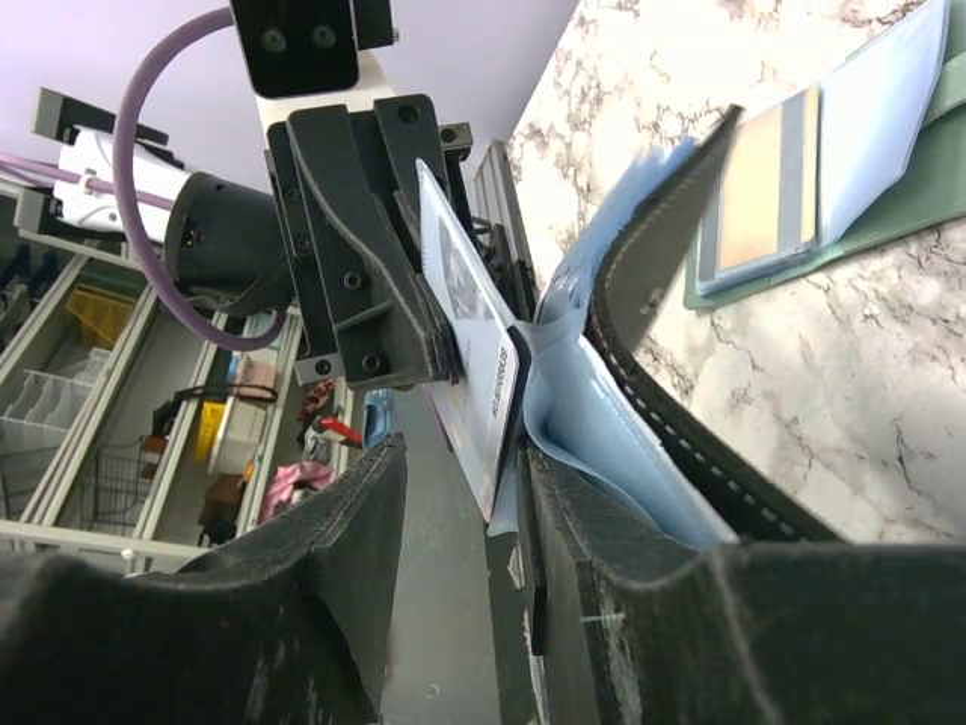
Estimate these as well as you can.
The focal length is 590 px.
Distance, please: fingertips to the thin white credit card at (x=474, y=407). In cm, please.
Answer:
It measures 1.1 cm.
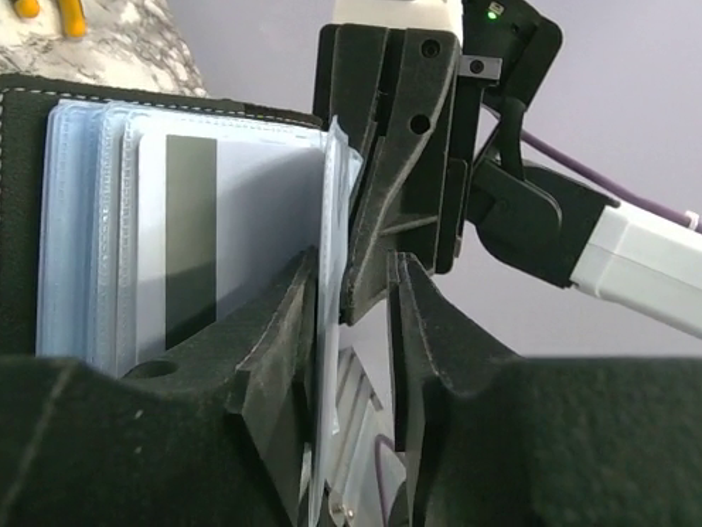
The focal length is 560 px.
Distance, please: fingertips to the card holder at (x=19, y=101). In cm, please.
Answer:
It measures 8.7 cm.
